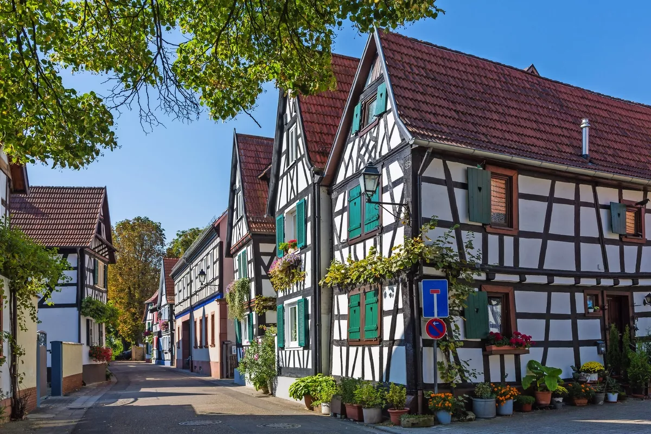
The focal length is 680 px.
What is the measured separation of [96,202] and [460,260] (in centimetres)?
2367

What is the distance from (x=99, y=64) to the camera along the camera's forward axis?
32.7 ft

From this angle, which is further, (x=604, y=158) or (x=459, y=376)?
(x=604, y=158)

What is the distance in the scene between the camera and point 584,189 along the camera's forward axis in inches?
619

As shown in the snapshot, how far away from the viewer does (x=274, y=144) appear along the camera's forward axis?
21828 mm

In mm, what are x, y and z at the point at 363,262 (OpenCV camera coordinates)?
(833, 987, 14797)

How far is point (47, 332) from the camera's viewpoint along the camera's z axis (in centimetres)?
2881

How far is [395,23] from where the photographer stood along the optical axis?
28.7ft

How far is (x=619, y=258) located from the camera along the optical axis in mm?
16047

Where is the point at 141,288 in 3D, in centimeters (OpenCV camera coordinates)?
(-1656, 643, 6125)

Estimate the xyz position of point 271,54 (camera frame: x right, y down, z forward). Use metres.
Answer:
(-0.77, -2.33, 9.74)

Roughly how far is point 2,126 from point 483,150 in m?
8.86

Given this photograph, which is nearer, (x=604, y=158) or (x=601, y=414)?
(x=601, y=414)

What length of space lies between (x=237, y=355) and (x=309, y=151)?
42.7 ft

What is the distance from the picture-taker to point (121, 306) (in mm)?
59438

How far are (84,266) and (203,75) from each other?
864 inches

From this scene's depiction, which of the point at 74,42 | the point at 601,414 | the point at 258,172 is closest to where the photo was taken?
the point at 74,42

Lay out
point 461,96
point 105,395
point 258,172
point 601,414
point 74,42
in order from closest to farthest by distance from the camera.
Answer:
point 74,42
point 601,414
point 461,96
point 105,395
point 258,172

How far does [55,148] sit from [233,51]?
294 cm

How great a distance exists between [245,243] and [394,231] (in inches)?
495

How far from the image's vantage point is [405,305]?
13367 millimetres

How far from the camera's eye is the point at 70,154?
973 cm

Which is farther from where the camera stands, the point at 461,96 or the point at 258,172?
the point at 258,172
